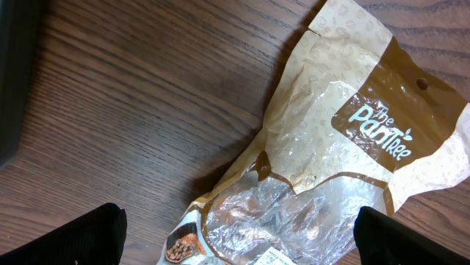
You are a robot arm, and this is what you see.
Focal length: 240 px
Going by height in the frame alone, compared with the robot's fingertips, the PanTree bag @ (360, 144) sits higher.
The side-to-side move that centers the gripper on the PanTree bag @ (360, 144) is 0.077 m to the right.
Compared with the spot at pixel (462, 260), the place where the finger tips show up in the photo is higher.
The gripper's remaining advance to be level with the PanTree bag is 0.058 m.
